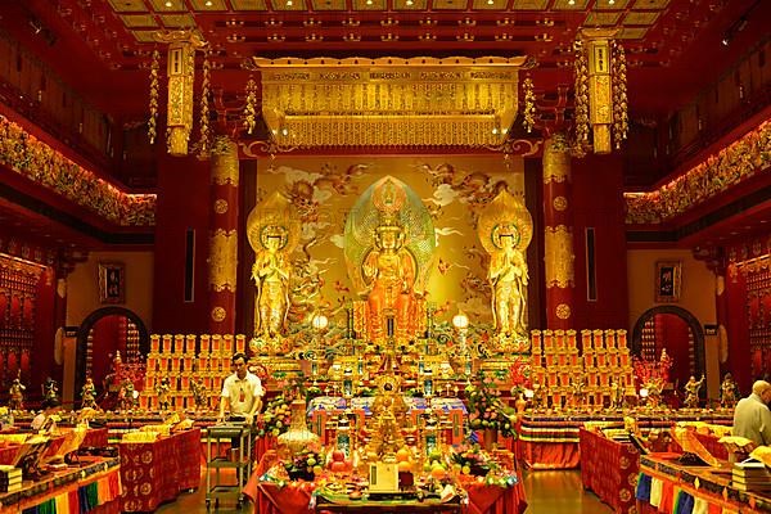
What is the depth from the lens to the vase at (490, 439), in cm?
529.7
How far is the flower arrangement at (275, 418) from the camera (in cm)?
539.8
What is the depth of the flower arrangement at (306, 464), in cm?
435.9
